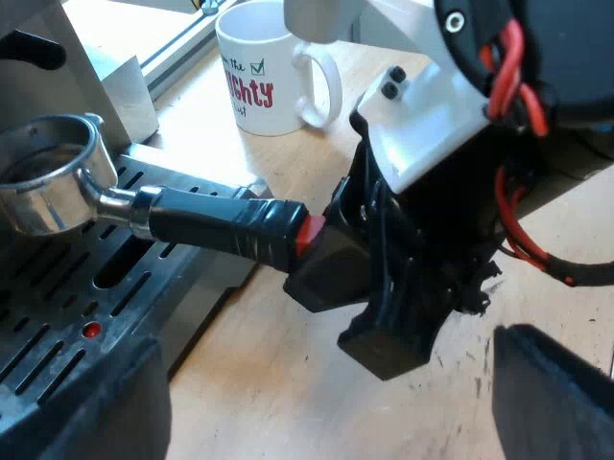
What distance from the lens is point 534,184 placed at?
18.3 cm

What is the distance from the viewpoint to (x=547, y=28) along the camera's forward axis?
143 mm

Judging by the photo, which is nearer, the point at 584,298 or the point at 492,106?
the point at 492,106

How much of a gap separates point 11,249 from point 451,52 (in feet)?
1.08

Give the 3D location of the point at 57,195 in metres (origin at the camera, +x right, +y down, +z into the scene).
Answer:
(-0.116, -0.022, 0.265)

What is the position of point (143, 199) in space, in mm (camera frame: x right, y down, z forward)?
(-81, -21, 275)

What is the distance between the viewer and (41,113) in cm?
38.4

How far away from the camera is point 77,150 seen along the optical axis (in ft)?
0.98

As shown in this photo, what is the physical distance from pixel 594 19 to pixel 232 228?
0.541 ft

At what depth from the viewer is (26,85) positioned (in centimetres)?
36.8

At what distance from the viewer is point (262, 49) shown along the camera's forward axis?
484 millimetres

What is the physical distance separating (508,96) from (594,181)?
375 mm

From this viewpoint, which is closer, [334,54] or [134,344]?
[134,344]

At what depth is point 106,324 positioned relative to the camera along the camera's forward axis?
337 mm

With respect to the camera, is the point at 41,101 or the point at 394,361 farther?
the point at 41,101

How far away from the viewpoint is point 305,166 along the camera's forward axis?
517 millimetres
